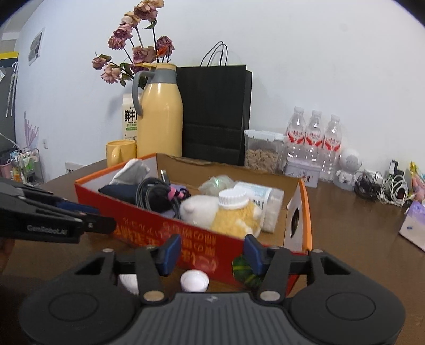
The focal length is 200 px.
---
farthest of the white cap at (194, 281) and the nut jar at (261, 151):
The nut jar.
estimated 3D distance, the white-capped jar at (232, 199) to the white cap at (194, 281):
11.1 centimeters.
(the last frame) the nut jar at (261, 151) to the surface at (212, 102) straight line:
21.0 centimeters.
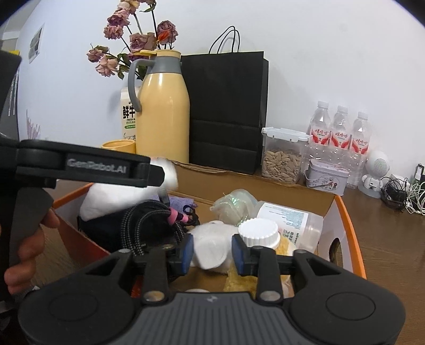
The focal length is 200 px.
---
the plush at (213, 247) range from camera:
18.8 centimeters.
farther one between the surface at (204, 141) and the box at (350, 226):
The surface at (204, 141).
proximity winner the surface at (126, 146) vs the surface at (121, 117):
The surface at (126, 146).
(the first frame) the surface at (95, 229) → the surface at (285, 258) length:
16.6 centimeters.
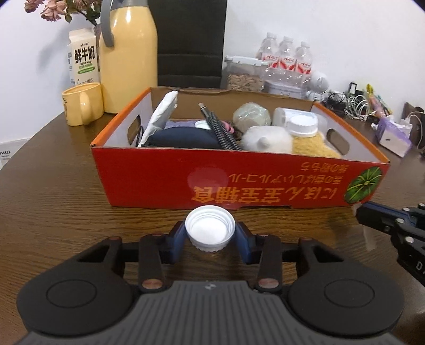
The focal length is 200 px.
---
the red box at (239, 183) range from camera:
16.9 centimeters.
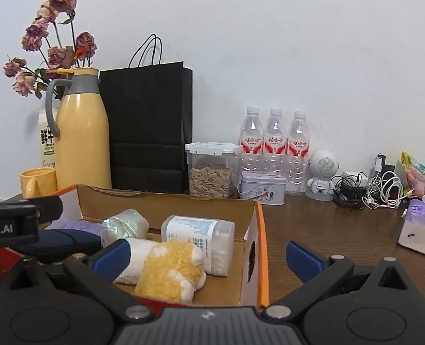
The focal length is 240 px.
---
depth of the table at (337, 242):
36.1 centimeters.
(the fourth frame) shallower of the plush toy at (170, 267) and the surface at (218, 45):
The plush toy at (170, 267).
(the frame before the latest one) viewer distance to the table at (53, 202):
17.9 centimeters.
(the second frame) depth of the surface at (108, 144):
47.1 centimeters.
